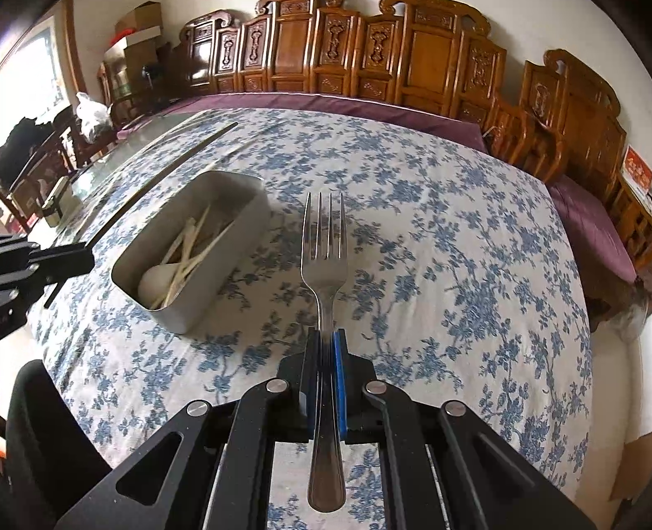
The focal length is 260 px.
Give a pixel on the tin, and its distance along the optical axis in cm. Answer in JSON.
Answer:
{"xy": [227, 190], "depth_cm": 34.0}

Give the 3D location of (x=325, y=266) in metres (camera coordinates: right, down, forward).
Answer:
(0.000, 0.001, 0.143)

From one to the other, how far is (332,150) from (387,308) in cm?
33.1

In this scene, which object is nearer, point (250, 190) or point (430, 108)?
point (250, 190)

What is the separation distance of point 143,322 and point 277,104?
1.047 metres

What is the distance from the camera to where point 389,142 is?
1.578 ft

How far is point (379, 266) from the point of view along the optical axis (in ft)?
0.937

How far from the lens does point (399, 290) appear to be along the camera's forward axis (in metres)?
0.267

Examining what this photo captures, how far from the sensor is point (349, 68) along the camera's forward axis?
962 mm

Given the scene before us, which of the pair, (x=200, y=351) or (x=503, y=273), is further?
(x=503, y=273)

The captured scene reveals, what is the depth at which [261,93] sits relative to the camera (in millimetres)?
1118

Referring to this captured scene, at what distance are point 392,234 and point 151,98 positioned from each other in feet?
6.256

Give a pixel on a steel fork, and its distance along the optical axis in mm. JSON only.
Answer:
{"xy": [325, 274], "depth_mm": 141}

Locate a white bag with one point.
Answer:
(93, 111)

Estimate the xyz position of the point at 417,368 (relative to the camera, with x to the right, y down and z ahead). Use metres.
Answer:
(0.086, 0.096, 0.214)

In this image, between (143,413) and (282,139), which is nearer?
(143,413)

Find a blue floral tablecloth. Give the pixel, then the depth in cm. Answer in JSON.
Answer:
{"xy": [451, 263], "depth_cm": 28.9}

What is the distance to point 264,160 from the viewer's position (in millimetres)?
433

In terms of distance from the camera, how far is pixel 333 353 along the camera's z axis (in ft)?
0.354

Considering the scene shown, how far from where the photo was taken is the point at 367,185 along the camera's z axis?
1.253 ft

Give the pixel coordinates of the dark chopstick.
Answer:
(162, 172)

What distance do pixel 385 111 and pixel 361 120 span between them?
1.554 ft
